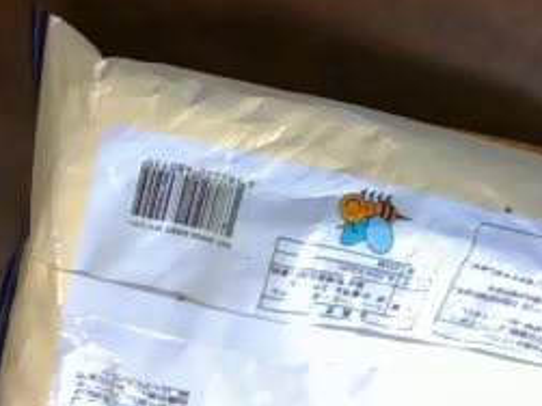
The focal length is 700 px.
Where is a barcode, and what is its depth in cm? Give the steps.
Pixel: (184, 195)
Opposite edges: (136, 185), (237, 208)
Apparent size = √((237 − 136)² + (208 − 185)²) = 104 px
Real size ≈ 2.4 cm
Distance from the camera = focal length × real size / apparent size = 700 × 2.4 / 104 = 16.2 cm
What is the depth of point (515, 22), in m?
0.19
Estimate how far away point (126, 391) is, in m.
0.18
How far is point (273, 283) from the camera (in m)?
0.17
